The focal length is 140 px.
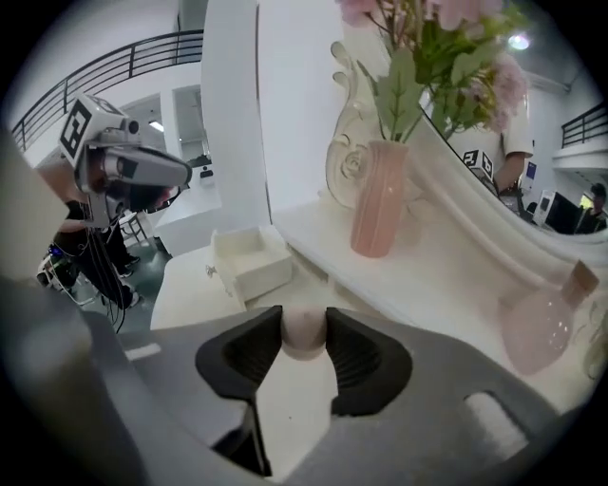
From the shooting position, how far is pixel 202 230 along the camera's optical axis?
0.648m

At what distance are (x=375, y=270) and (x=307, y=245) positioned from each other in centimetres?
9.5

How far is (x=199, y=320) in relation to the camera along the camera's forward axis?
0.595 ft

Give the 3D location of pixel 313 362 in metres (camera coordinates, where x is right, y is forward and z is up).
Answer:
(0.012, 0.141, -0.147)

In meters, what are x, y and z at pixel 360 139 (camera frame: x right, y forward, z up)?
(0.091, 0.195, 0.162)

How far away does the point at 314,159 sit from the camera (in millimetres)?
360

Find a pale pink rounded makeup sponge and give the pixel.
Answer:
(305, 338)

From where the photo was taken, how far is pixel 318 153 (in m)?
0.339

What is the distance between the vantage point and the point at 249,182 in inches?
26.76

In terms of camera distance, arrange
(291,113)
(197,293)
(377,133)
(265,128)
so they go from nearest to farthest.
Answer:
(377,133)
(197,293)
(291,113)
(265,128)

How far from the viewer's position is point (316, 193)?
40.2 centimetres

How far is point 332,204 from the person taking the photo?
312 mm

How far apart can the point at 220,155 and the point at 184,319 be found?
0.656 metres

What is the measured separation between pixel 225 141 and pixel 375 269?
2.438ft

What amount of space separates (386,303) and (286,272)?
0.158 m

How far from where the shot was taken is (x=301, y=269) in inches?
10.78

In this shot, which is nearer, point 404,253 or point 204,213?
point 404,253

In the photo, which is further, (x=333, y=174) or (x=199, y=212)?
(x=199, y=212)
